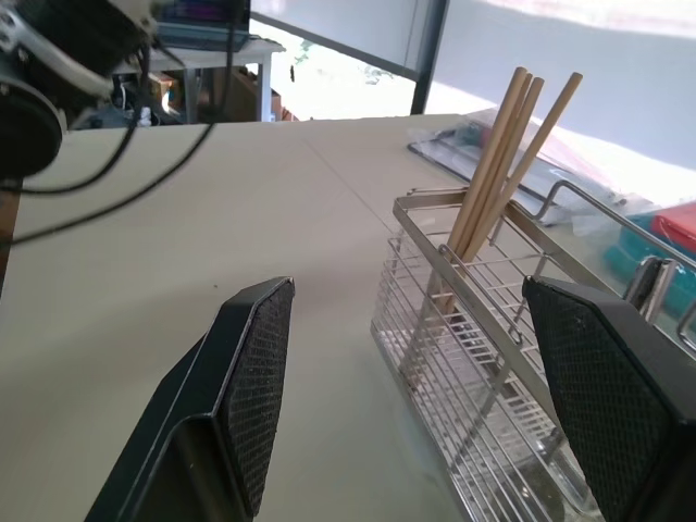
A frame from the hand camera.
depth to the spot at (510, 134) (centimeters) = 27.1
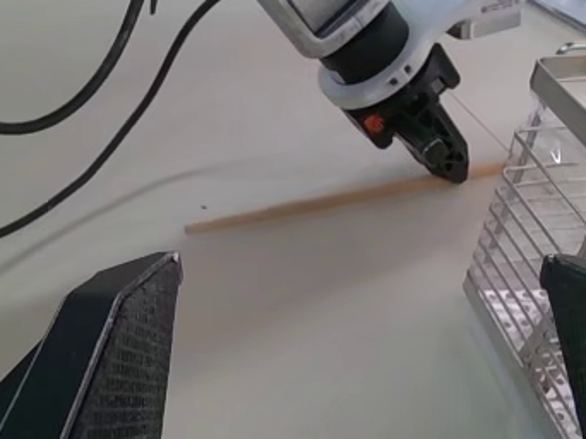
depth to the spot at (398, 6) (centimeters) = 36.3
